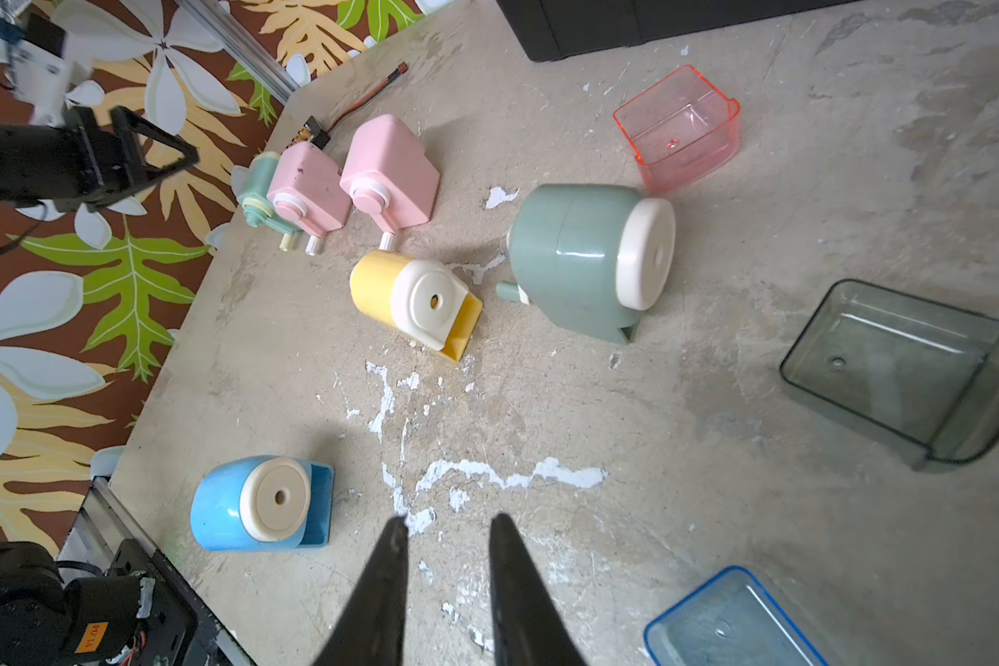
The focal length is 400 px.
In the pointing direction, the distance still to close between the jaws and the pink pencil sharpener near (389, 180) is 28.5 cm.
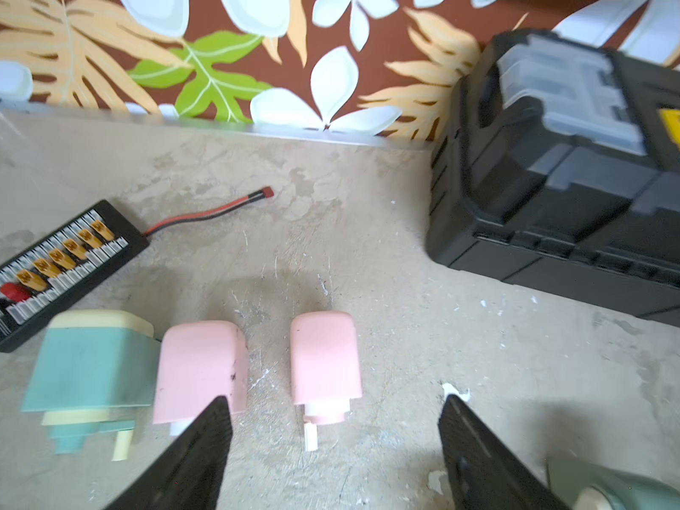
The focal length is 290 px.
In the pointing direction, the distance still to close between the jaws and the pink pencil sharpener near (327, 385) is 8.5 cm.
